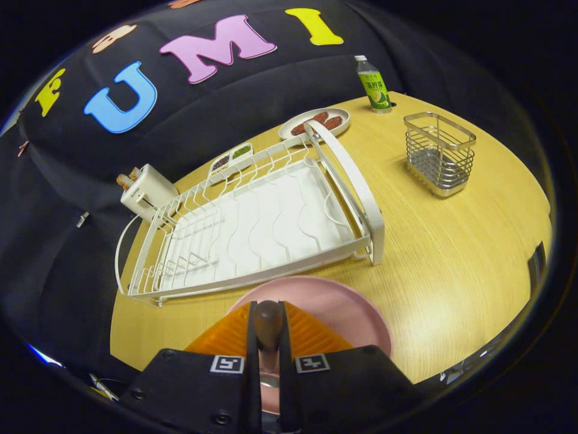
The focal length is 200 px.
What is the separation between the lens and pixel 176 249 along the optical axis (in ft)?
1.32

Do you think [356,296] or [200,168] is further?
[200,168]

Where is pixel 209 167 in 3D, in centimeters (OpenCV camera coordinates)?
(-28.1, -20.8, 64.5)

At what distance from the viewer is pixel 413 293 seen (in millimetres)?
163

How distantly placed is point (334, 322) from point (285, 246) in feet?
0.45

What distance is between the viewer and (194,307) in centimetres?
27.3

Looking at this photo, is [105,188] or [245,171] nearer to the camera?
[245,171]

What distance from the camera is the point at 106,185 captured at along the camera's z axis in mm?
620

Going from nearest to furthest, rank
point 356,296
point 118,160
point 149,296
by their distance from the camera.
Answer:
point 356,296 < point 149,296 < point 118,160

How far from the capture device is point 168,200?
49.2cm

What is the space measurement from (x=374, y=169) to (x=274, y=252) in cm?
22.9

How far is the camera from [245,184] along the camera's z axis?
0.41 meters

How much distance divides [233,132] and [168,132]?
256mm

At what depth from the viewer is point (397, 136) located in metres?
0.34

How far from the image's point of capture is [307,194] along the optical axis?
328 mm

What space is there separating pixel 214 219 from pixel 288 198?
0.18 metres

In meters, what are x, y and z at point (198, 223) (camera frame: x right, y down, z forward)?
(-0.208, 0.016, 0.425)

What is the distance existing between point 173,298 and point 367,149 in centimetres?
51.2

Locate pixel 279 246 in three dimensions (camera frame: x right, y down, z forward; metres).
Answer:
(-0.013, 0.048, 0.281)

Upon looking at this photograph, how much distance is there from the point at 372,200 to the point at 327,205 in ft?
0.50

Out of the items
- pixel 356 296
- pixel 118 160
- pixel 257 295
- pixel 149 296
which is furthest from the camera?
pixel 118 160

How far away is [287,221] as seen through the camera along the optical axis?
307 millimetres
